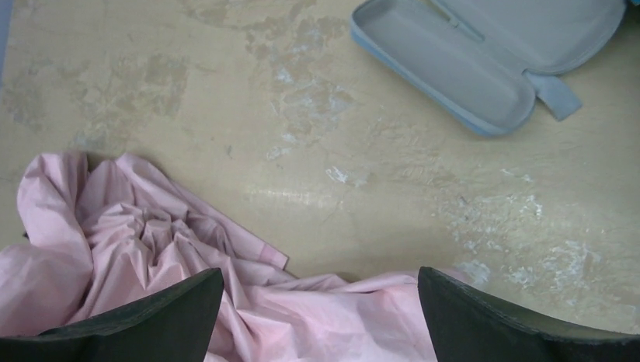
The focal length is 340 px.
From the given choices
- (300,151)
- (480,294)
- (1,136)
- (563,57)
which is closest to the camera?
(480,294)

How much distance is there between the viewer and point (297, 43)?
38.5 cm

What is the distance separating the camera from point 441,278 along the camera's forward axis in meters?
0.119

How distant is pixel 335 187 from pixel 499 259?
0.555ft

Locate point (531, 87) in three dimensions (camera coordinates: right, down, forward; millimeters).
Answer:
(188, -83, 296)

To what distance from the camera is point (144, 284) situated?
302 mm

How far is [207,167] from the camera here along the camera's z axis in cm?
41.5

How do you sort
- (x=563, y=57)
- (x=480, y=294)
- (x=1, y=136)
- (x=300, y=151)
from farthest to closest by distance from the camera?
(x=1, y=136), (x=300, y=151), (x=563, y=57), (x=480, y=294)

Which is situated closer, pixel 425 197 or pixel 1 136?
pixel 425 197

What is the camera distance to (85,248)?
349mm

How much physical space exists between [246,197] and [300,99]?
0.419 feet

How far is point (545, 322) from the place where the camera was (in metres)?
0.079

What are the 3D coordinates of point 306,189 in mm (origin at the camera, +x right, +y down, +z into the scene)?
(-15, 9, 369)

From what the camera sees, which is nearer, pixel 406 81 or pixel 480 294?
pixel 480 294

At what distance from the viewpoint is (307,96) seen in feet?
1.233

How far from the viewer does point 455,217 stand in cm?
31.5

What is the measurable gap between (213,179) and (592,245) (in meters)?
0.387

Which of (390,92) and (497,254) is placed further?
(390,92)

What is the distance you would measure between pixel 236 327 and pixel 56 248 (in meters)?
0.207

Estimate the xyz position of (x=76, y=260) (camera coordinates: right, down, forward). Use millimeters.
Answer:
(-249, 81, 341)

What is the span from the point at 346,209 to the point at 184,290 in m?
0.257

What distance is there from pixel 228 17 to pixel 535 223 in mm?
408

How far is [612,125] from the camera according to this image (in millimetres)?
278
